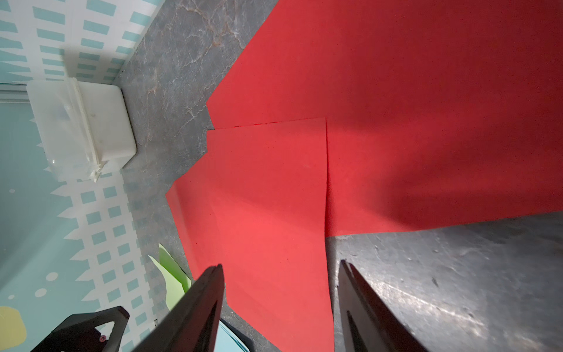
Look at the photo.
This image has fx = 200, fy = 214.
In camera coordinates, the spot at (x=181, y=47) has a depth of 225 millimeters.
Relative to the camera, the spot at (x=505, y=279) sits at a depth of 84 millimeters.
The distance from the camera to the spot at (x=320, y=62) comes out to 118 millimeters.
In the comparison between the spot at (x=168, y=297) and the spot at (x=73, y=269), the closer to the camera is the spot at (x=168, y=297).
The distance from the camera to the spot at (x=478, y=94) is 78 millimeters.
